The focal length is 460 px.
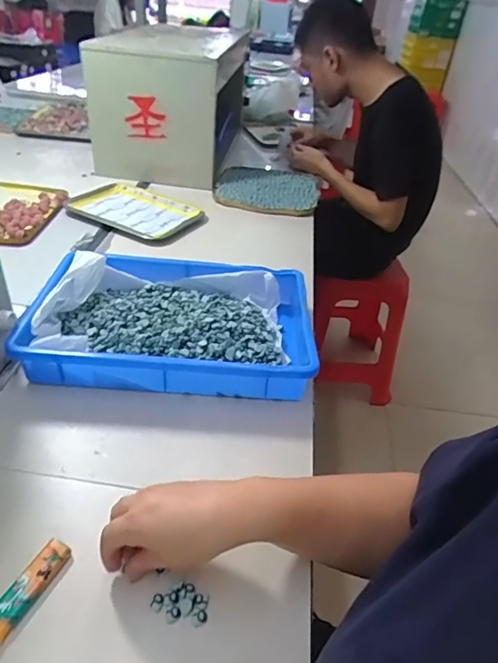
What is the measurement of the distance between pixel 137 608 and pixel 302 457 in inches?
8.72

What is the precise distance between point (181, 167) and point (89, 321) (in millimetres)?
674

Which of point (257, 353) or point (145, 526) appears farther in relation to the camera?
point (257, 353)

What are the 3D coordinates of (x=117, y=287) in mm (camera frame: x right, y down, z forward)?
(-207, -69, 724)

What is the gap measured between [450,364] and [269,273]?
5.088 ft

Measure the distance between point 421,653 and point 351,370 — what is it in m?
1.439

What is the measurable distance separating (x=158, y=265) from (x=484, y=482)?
1.869 feet

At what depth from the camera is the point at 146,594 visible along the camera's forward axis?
0.384 m

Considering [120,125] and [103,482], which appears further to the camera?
[120,125]

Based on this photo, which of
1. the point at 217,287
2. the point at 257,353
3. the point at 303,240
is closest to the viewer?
the point at 257,353

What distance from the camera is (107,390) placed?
1.847 feet

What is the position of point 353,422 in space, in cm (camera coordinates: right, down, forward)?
(39.1, 34.5, 173.3)

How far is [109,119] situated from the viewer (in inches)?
44.38

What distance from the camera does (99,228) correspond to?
3.022 feet

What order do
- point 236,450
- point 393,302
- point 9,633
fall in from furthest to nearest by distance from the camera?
point 393,302 → point 236,450 → point 9,633

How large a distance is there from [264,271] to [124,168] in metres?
0.724

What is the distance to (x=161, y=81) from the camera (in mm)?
984

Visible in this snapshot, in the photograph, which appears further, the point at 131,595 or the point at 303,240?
the point at 303,240

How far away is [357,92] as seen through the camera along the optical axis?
1.291 meters

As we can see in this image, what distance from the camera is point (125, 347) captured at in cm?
59.2

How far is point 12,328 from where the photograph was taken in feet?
1.797

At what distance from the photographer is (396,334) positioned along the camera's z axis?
158.4cm

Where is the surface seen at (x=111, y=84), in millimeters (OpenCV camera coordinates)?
(-314, -566, 1053)
